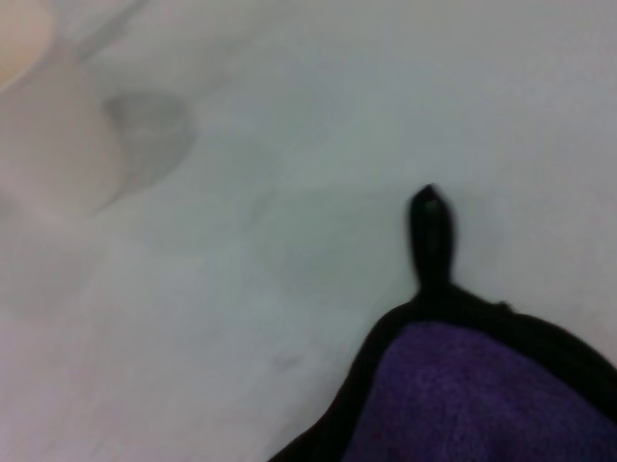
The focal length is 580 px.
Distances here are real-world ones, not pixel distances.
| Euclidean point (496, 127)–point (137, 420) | 18 cm. |
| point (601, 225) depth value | 22 cm. |
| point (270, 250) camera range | 24 cm. |
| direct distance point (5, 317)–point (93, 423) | 7 cm. |
